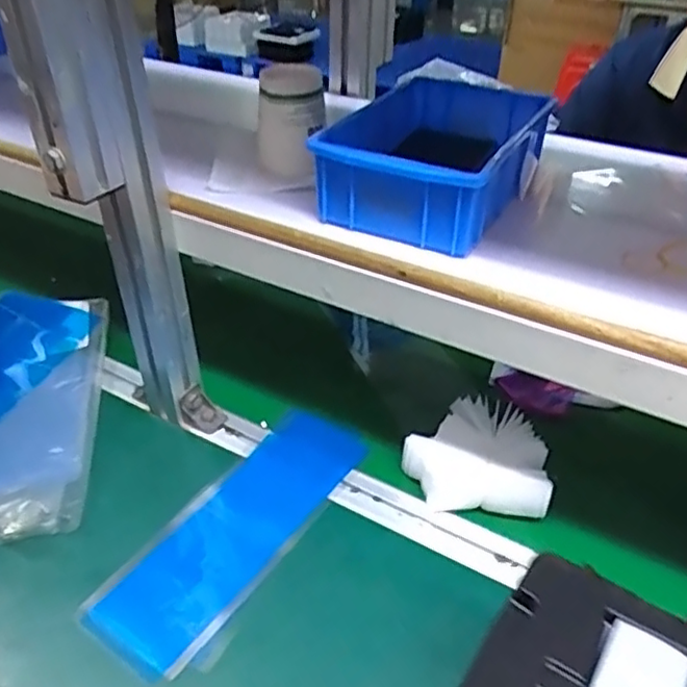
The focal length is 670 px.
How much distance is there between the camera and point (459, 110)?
58.4 cm

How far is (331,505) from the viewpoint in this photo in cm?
56.6

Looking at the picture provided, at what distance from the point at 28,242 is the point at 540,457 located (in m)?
0.895

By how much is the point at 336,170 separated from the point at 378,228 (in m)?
0.051

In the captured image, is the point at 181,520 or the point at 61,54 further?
the point at 181,520

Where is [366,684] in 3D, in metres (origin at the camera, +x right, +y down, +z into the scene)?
(0.018, 0.265, 0.518)

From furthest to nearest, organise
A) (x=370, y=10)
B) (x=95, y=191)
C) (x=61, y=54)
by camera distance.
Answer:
(x=370, y=10) > (x=95, y=191) > (x=61, y=54)

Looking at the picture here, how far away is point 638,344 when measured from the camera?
1.291 ft

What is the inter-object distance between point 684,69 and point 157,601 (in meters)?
0.936

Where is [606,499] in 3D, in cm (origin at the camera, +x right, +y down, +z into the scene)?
(26.9, 15.9, 68.4)

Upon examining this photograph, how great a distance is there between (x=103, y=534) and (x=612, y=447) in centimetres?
49.1

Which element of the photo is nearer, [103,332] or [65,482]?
[65,482]

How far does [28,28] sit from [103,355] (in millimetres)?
377

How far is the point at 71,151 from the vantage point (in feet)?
1.477

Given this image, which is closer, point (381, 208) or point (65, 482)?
point (381, 208)

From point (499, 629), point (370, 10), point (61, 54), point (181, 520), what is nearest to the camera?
point (499, 629)

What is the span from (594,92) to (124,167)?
753 mm

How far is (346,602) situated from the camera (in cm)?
52.8

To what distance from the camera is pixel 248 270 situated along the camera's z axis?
0.528 meters

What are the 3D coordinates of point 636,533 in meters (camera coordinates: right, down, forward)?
(0.297, 0.193, 0.677)

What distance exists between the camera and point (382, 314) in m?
0.483

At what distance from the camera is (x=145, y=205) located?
52.1 cm

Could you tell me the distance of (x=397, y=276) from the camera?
0.458 meters
